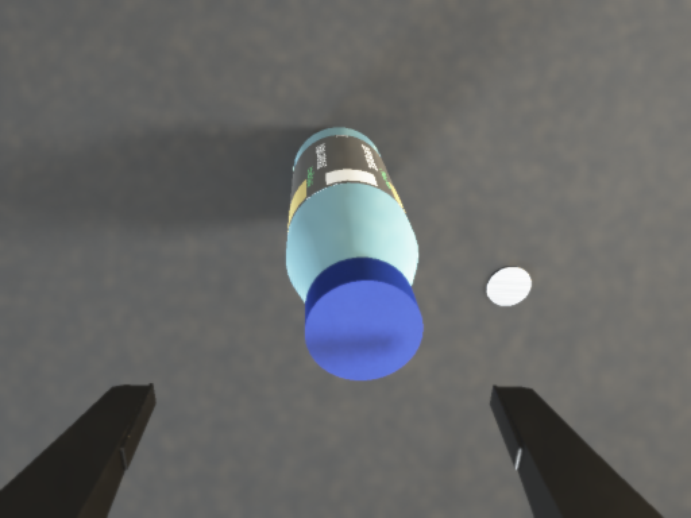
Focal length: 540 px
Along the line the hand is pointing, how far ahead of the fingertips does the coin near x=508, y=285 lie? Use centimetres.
Approx. 16.1 centimetres.
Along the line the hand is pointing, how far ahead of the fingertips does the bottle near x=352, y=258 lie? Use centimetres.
Approx. 3.4 centimetres.
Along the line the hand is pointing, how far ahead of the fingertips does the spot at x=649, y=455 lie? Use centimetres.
Approx. 16.8 centimetres.
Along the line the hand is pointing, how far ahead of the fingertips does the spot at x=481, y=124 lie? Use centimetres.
Approx. 16.1 centimetres.
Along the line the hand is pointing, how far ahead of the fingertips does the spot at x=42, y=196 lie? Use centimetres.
Approx. 15.4 centimetres.
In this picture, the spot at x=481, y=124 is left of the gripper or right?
Right.
